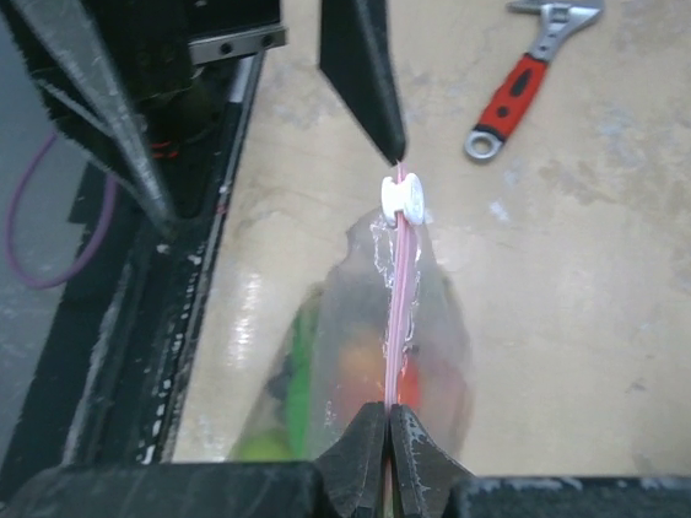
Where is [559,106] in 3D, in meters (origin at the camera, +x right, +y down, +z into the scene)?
(0.216, -0.154, 0.523)

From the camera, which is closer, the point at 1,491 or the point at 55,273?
the point at 1,491

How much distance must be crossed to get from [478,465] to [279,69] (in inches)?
16.87

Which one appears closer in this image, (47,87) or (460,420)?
(47,87)

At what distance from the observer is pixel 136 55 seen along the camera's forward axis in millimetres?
222

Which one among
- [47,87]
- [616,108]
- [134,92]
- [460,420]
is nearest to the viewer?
[47,87]

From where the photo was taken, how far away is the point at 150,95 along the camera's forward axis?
0.780ft

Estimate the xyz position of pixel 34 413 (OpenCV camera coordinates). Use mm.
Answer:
(-246, 123, 443)

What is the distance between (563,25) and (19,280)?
0.580 meters

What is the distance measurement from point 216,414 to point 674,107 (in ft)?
1.718

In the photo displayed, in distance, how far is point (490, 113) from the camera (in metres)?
0.510

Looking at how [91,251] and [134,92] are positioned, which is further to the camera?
[91,251]

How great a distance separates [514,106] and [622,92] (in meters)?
0.121

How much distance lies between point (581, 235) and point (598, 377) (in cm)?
13.0

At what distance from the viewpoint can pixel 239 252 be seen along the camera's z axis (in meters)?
0.491

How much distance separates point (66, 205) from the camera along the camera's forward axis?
0.514 metres

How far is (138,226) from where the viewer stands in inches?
19.76

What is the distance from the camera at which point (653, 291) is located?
44.3 centimetres

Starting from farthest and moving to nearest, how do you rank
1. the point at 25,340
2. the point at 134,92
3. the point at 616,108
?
1. the point at 616,108
2. the point at 25,340
3. the point at 134,92

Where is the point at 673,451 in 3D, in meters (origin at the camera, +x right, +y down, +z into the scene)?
(0.261, 0.153, 0.393)

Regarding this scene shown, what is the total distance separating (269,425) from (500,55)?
42.9 centimetres

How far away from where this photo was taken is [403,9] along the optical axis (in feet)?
1.920

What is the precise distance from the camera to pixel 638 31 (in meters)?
0.551
